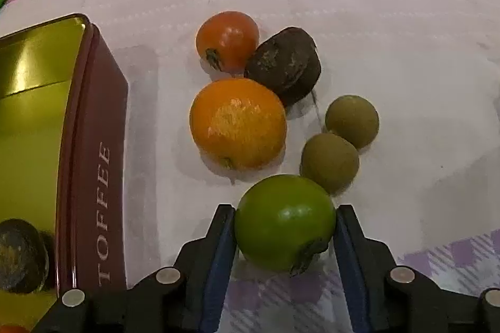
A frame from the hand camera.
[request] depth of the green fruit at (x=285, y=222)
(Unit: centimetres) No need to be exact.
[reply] I'd say 10 cm.
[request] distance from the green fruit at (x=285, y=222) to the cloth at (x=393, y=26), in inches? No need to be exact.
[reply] Around 6 in, point to point.
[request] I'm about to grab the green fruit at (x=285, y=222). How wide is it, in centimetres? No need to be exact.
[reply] I'd put it at 3 cm.
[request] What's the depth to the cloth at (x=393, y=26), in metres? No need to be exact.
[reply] 0.20 m or so.
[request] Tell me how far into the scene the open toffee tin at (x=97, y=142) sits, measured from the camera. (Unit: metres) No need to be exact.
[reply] 0.12 m, roughly.
